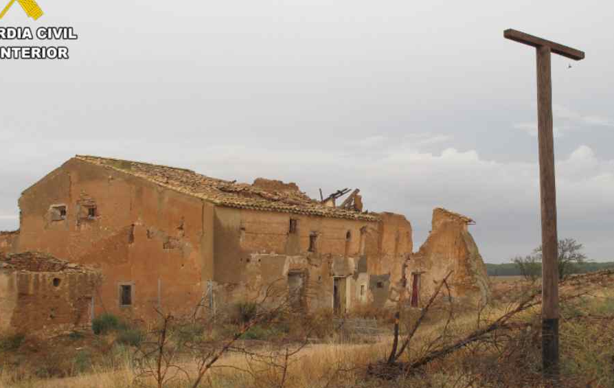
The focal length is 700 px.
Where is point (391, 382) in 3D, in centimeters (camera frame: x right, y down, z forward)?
(96, 212, 791)

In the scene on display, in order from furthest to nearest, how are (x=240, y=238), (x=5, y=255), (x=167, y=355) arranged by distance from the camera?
(x=240, y=238) > (x=5, y=255) > (x=167, y=355)

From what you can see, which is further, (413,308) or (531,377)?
(413,308)

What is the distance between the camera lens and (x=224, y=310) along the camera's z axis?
68.6 ft

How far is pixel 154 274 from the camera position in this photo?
2174 centimetres

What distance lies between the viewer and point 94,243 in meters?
22.9

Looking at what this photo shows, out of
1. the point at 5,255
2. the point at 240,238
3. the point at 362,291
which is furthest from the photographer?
the point at 362,291

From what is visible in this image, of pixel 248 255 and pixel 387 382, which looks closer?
pixel 387 382

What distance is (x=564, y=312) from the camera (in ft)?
29.9

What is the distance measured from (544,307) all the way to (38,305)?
40.5ft

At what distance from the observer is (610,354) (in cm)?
894

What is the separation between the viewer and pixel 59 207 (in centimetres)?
2399

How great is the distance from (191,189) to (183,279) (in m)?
2.97

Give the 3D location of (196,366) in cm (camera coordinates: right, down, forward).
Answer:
(-195, 304, 1255)

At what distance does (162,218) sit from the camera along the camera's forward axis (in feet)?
71.4

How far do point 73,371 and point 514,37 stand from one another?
9914 millimetres

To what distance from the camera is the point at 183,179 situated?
80.2 ft

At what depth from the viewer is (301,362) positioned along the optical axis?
11337mm

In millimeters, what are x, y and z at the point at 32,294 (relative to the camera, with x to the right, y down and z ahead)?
(-6379, 2329, 16696)

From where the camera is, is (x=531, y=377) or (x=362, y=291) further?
(x=362, y=291)

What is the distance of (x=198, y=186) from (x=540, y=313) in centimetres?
1616

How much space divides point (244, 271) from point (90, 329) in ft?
17.5

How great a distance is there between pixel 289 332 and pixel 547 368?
519 inches
